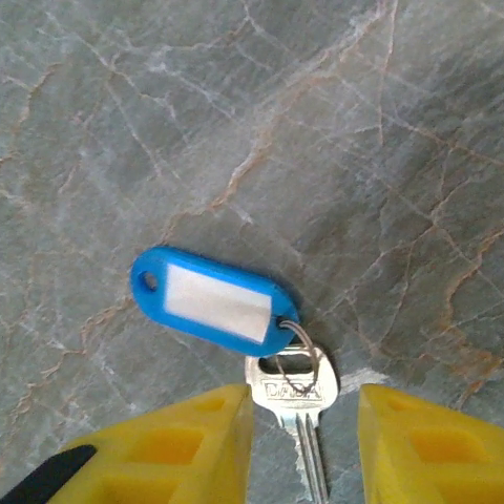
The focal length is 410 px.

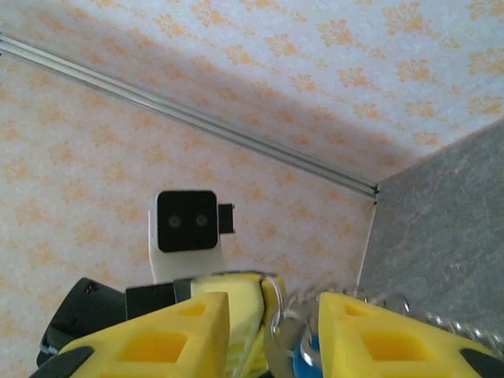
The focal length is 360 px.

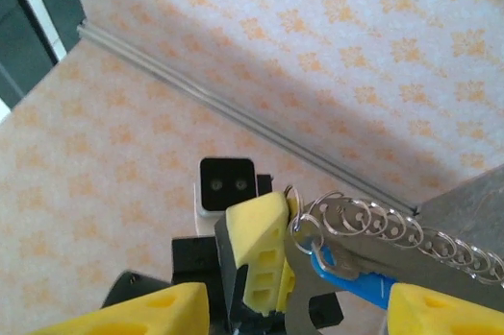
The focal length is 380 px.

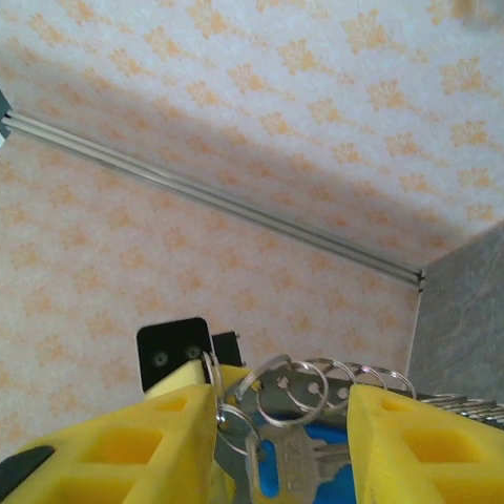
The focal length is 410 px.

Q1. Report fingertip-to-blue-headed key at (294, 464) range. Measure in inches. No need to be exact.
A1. 2 inches

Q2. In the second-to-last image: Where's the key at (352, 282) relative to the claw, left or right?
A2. Right

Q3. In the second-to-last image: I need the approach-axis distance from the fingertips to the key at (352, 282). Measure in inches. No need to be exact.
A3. 2 inches

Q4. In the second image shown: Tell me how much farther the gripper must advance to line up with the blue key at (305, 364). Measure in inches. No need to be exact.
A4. 1 inch

